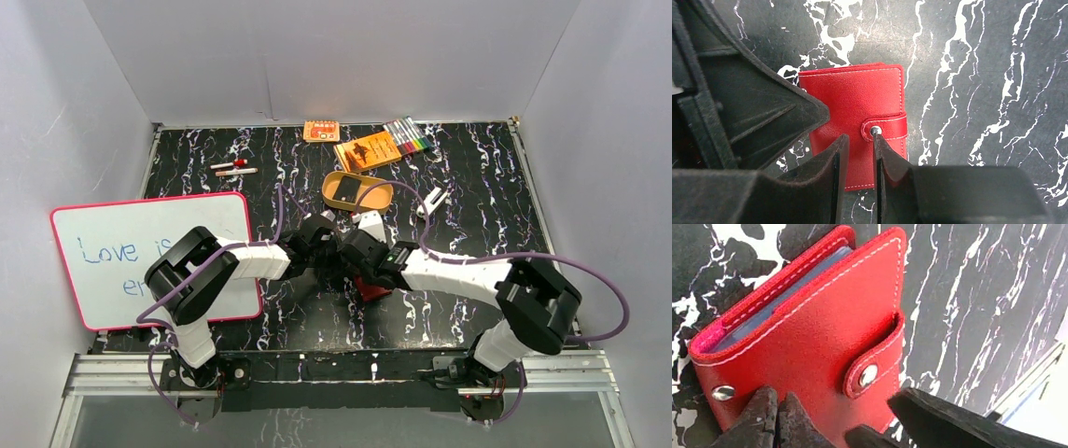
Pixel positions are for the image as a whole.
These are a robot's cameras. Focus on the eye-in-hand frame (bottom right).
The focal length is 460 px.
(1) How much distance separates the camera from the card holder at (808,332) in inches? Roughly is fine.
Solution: 6 in
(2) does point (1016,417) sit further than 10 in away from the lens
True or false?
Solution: true
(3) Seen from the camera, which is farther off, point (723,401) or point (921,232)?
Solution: point (921,232)
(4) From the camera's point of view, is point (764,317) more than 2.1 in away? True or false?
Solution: true
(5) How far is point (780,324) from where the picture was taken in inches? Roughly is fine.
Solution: 5 in
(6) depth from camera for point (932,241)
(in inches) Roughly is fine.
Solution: 9 in
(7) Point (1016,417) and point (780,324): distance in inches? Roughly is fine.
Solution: 22 in
